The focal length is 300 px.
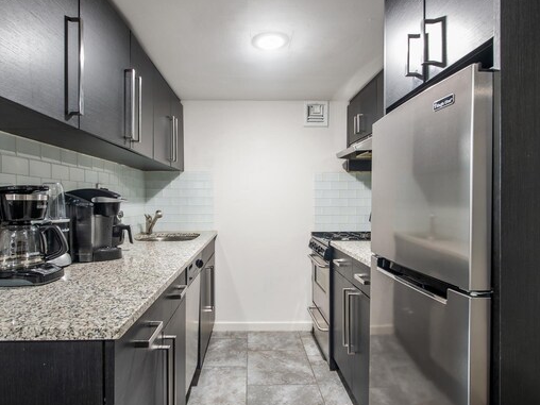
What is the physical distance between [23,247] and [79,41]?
2.57ft

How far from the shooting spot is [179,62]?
2.04 meters

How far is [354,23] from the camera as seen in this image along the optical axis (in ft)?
5.40

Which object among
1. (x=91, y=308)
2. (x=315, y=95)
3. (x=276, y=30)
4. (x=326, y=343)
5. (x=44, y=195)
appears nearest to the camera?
(x=91, y=308)

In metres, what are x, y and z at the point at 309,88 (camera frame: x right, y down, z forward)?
(0.33, -0.96, 2.59)

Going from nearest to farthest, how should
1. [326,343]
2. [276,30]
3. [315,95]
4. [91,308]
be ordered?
[91,308] → [276,30] → [326,343] → [315,95]

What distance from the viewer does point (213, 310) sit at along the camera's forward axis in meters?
2.65

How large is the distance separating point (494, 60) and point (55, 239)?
1.68 metres

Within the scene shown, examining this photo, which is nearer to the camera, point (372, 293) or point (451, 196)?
point (451, 196)

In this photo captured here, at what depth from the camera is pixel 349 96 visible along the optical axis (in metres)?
2.77

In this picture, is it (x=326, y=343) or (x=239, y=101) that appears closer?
(x=326, y=343)

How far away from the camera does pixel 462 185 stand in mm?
860

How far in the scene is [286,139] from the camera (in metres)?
2.91

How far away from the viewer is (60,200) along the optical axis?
4.59ft

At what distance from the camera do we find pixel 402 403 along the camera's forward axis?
119 cm

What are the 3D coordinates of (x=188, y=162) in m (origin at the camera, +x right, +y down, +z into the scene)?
(-0.79, -0.39, 2.87)

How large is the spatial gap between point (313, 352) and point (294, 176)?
5.03ft

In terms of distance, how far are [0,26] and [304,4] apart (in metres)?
1.22

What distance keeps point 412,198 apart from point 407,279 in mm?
310

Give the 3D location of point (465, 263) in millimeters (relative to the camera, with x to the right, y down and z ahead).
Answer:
(527, 165, 854)

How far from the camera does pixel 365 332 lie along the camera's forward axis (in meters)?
1.58

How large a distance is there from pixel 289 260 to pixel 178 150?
1452 millimetres

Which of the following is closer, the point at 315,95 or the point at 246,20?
the point at 246,20
